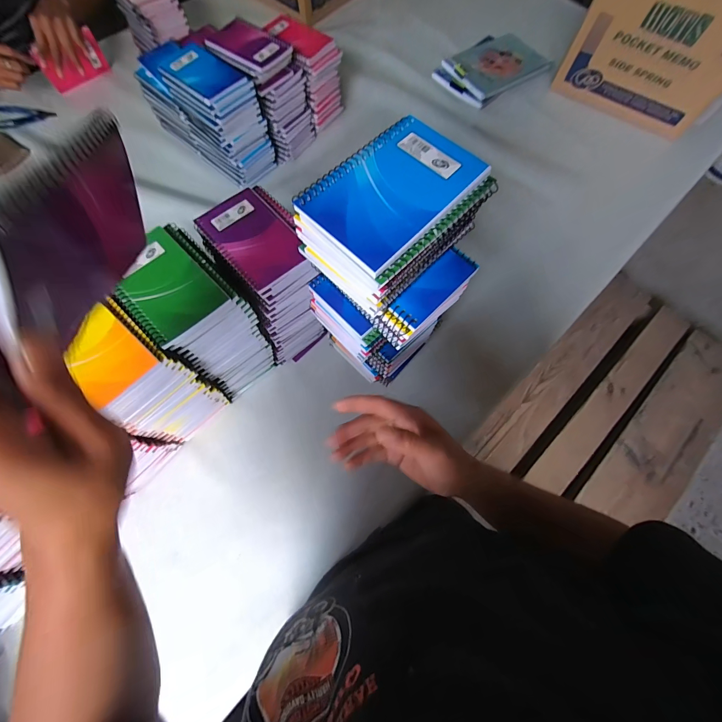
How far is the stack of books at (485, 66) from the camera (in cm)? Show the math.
Opposite edges: (432, 77), (553, 65)
Physical span ~ 28.8 cm
Span in pixels = sqrt((553 - 432)**2 + (77 - 65)**2) = 122 px
Focal length ~ 330 px
Distance from the camera = focal length * physical span / span in pixels = 330 * 28.8 / 122 = 77.9 cm
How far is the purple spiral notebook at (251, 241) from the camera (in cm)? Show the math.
Opposite edges: (220, 203), (289, 275)
Physical span ~ 11.6 cm
Span in pixels = sqrt((289 - 220)**2 + (275 - 203)**2) = 100 px
Distance from the camera = focal length * physical span / span in pixels = 330 * 11.6 / 100 = 38.3 cm
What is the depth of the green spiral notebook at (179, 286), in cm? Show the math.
Opposite edges: (147, 234), (215, 310)
Physical span ~ 10.7 cm
Span in pixels = sqrt((215 - 147)**2 + (310 - 234)**2) = 102 px
Distance from the camera = focal length * physical span / span in pixels = 330 * 10.7 / 102 = 34.6 cm
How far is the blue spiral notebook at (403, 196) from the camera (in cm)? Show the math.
Opposite edges: (332, 243), (447, 139)
Physical span ~ 11.5 cm
Span in pixels = sqrt((447 - 332)**2 + (243 - 139)**2) = 155 px
Distance from the camera = focal length * physical span / span in pixels = 330 * 11.5 / 155 = 24.5 cm
